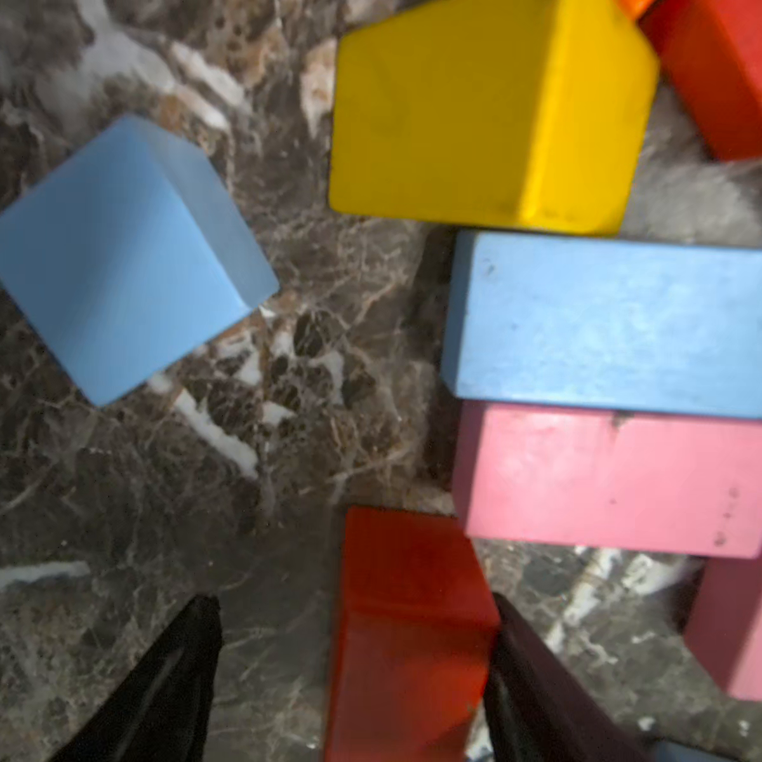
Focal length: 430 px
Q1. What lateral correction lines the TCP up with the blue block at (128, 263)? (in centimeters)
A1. Left: 3.1 centimeters

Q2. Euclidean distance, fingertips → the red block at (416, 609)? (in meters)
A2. 0.024 meters

